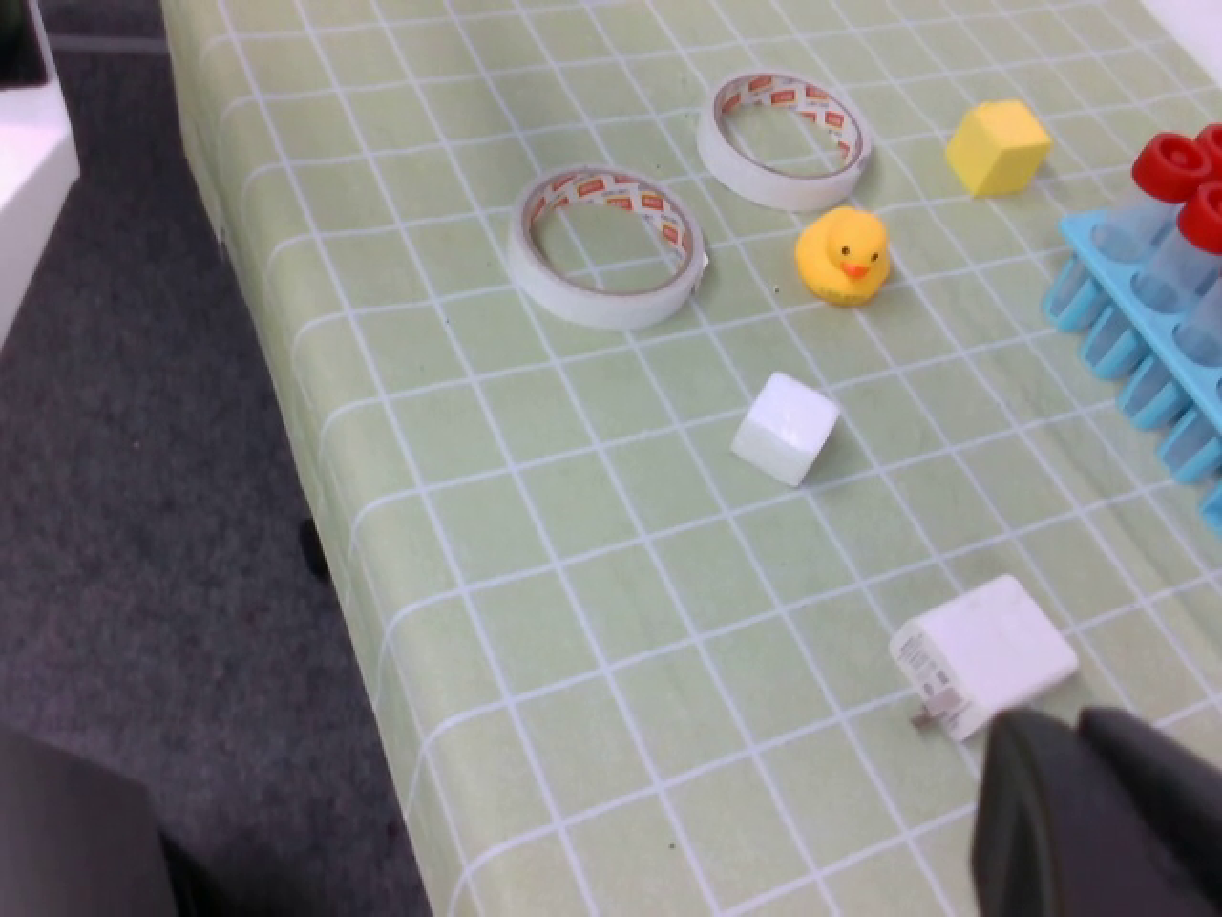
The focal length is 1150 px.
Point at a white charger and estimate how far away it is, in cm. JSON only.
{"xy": [988, 656], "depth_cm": 45.0}
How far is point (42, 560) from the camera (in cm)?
125.7
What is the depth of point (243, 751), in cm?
117.5
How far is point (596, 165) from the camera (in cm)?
60.5
